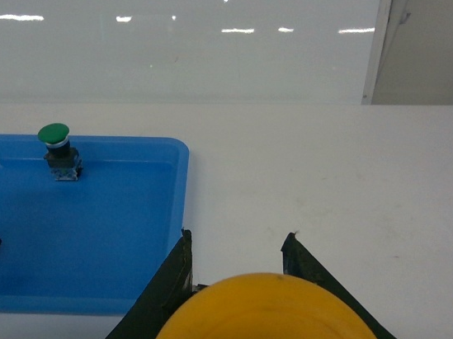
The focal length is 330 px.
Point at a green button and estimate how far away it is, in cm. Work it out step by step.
Pixel: (54, 133)
Endpoints: (38, 138), (68, 128)
Size in the image = √((68 − 38)² + (138 − 128)²) = 32 px
Actual size ≈ 3.7 cm
Distance = focal length × actual size / size in the image = 330 × 3.7 / 32 = 38.2 cm
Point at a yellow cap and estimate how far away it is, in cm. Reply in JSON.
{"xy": [259, 317], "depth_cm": 6.2}
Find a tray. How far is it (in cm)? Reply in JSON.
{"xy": [87, 242], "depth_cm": 38.2}
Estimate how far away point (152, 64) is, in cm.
60.8
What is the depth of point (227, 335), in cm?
6.1
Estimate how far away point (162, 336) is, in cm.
6.3
